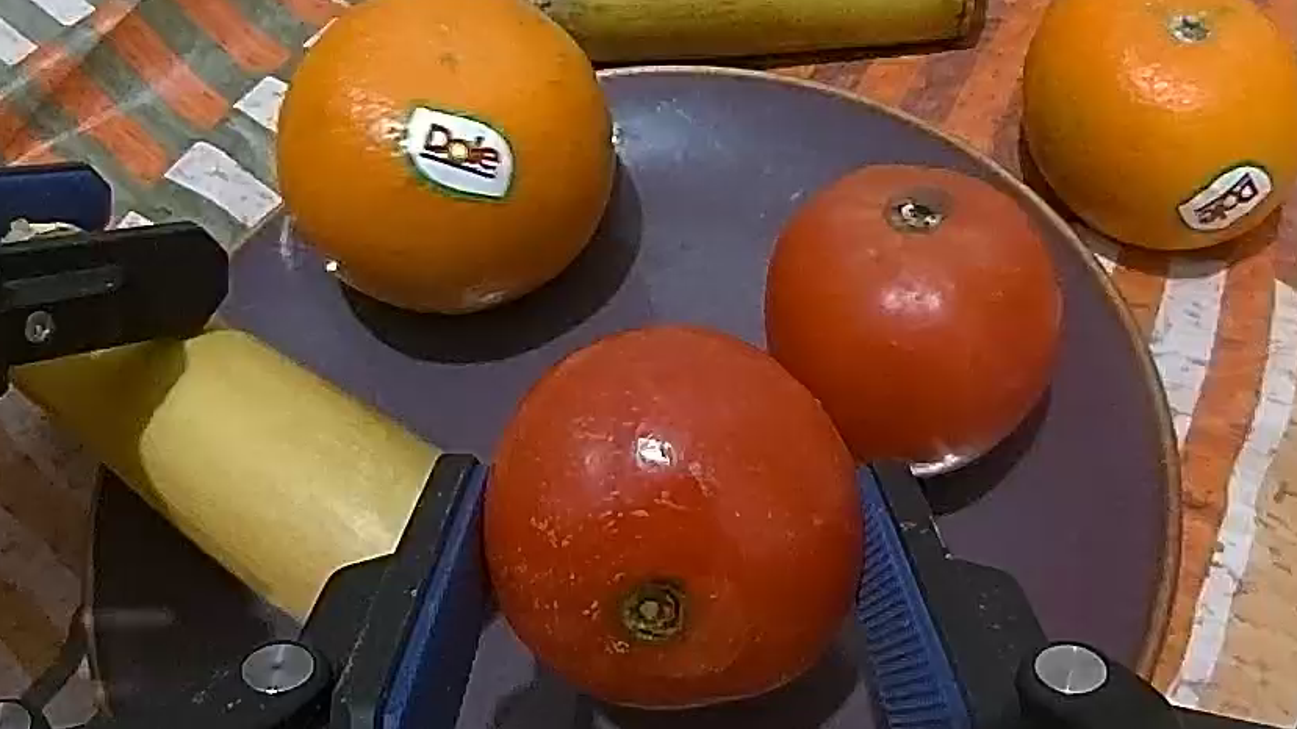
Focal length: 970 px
**Find the plate. Give the pixel, then the depth in cm. If something is missing from the image, reply skip.**
(695, 136), 20.9 centimetres

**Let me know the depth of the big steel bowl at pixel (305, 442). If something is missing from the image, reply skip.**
skip

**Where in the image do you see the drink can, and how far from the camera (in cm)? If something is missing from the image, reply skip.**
skip

**Where in the image do you see a smooth tomato, and how far from the camera (in cm)? If something is missing from the image, reply skip.**
(673, 513), 9.6 centimetres

